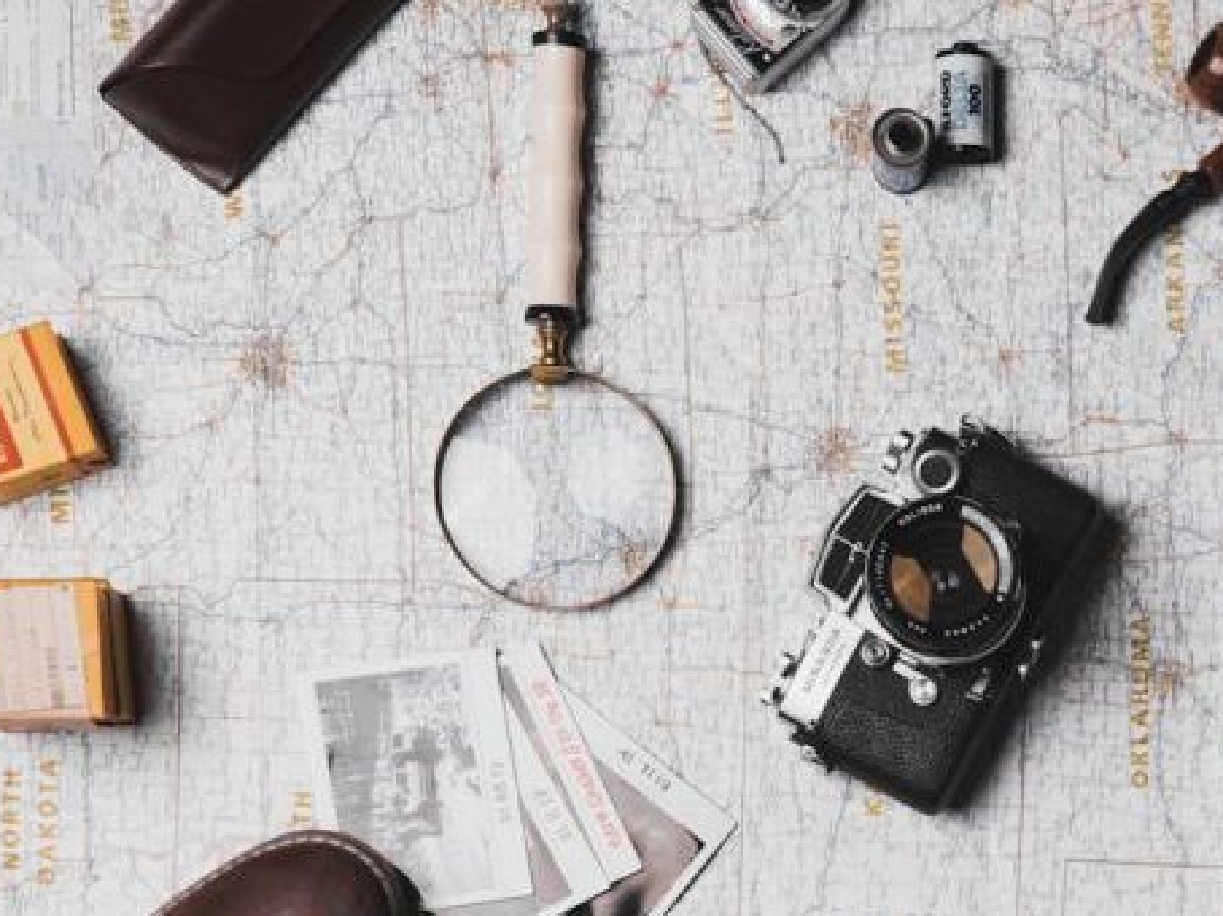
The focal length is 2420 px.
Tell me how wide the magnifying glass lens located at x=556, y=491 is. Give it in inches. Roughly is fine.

approx. 4 inches

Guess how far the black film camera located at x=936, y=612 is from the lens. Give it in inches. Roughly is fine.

approx. 38 inches

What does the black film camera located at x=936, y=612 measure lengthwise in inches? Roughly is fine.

approx. 6 inches

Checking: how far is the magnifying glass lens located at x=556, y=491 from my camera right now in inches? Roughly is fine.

approx. 40 inches

